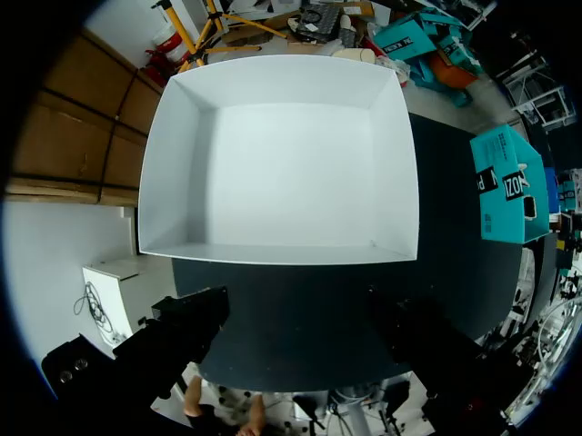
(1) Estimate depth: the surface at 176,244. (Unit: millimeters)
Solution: 296mm
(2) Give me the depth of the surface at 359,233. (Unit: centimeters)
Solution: 34.7cm
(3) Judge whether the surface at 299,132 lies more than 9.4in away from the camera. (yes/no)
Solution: yes
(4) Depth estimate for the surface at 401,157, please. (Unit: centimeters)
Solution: 23.7cm
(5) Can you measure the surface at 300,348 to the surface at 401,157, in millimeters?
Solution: 405mm
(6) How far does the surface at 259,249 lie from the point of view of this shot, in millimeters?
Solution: 300mm
